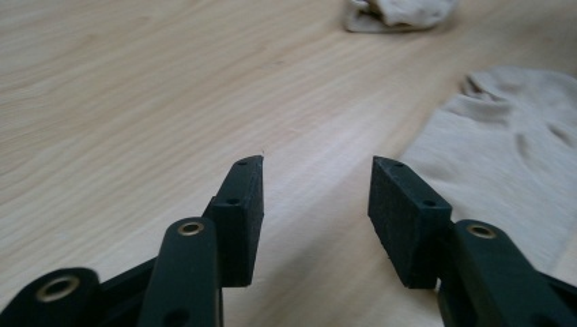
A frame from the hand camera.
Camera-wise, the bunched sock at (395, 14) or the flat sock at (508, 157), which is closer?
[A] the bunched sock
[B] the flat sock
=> [B] the flat sock
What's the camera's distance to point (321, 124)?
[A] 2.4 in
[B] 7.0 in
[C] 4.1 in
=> [B] 7.0 in
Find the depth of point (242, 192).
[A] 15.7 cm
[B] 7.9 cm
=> [B] 7.9 cm
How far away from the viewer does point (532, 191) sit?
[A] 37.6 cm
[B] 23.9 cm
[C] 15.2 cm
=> [C] 15.2 cm
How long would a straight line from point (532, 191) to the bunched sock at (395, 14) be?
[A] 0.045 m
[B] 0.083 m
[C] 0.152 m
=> [C] 0.152 m
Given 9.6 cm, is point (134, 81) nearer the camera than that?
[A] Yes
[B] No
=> [B] No
